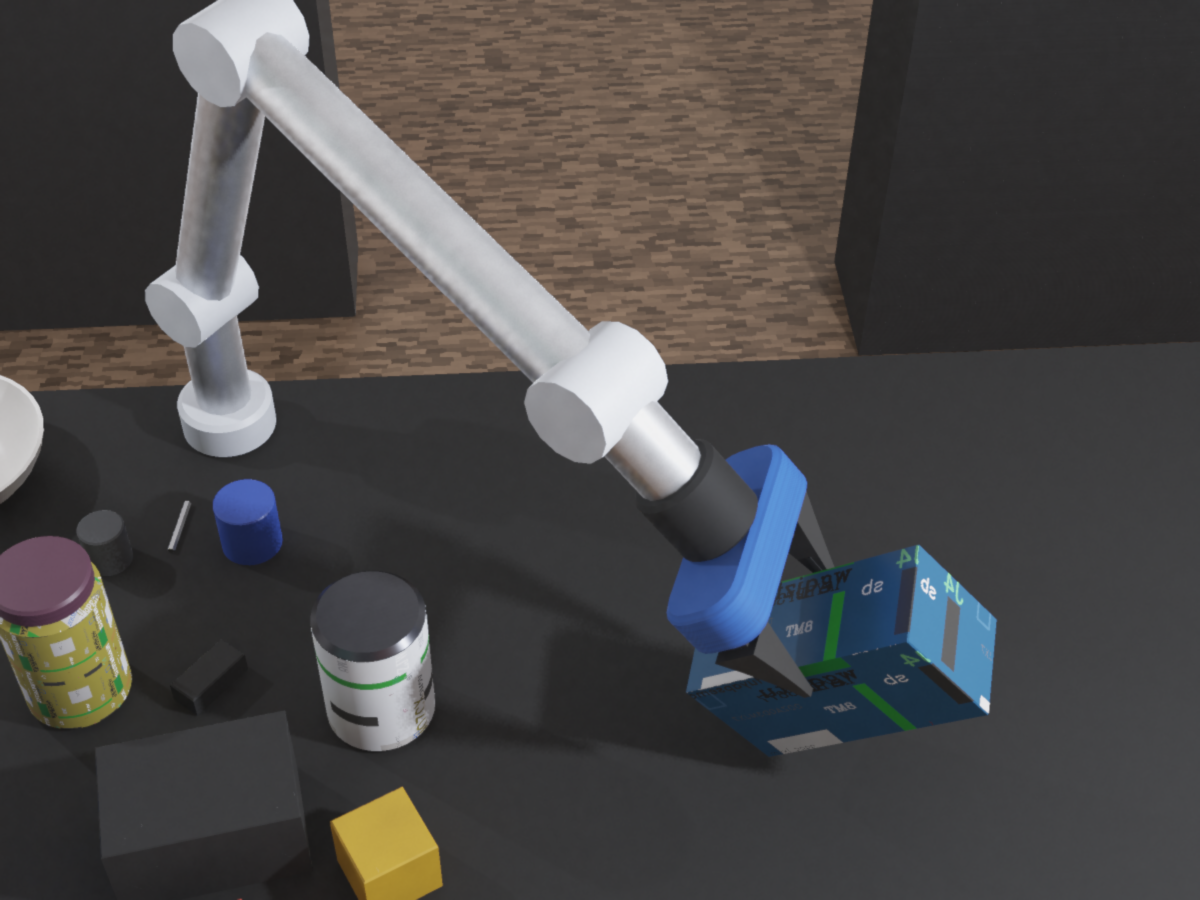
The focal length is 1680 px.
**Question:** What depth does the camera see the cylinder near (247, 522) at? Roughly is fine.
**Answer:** around 1212 millimeters

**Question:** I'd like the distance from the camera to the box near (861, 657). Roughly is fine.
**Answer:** around 982 millimeters

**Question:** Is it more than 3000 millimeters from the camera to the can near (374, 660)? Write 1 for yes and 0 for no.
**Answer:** 0

